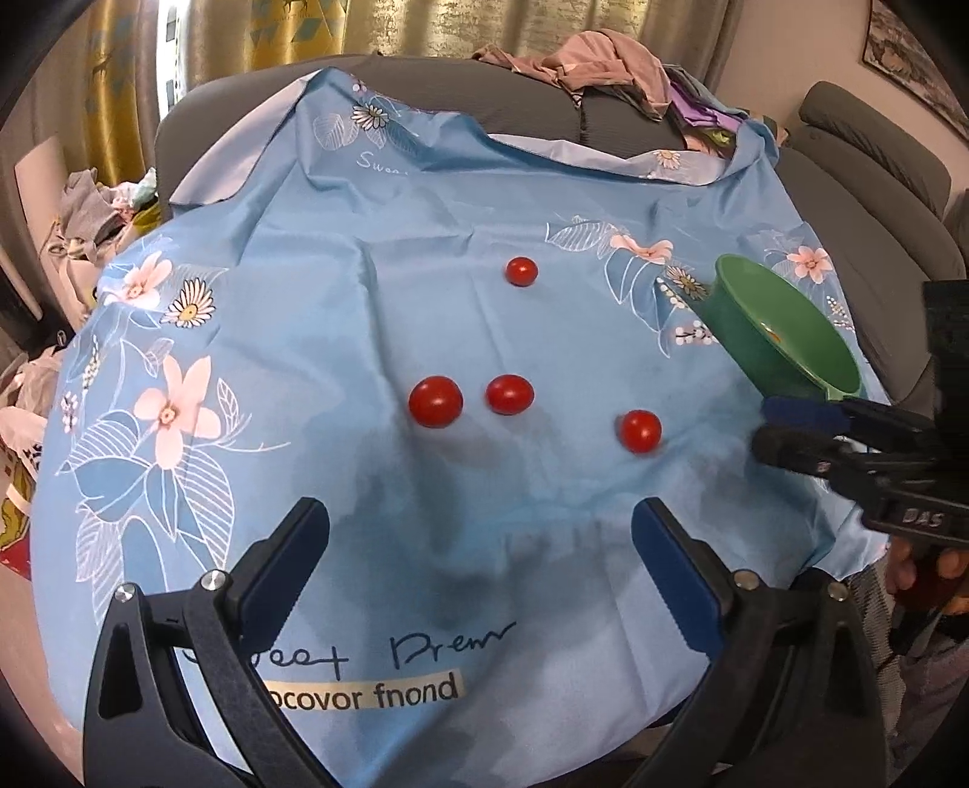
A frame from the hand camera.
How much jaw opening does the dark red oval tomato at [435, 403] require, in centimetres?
3.2 cm
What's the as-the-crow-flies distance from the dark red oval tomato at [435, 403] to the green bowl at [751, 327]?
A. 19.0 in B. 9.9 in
B. 9.9 in
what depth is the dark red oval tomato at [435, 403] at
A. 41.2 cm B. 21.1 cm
B. 21.1 cm
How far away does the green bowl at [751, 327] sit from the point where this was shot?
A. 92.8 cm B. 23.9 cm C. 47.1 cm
B. 23.9 cm
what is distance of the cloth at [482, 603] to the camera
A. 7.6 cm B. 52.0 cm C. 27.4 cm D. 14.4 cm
D. 14.4 cm
